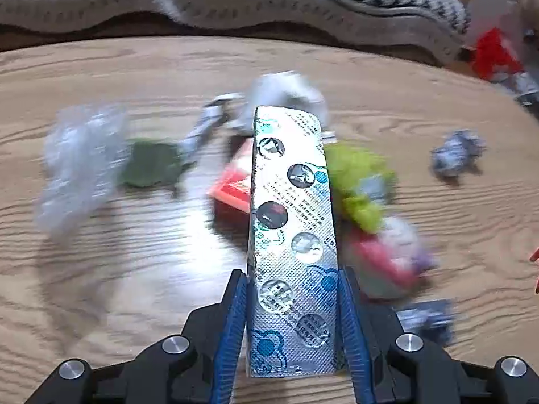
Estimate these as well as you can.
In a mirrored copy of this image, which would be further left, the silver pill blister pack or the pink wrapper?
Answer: the pink wrapper
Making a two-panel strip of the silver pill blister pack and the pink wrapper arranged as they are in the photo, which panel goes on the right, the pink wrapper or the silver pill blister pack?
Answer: the pink wrapper
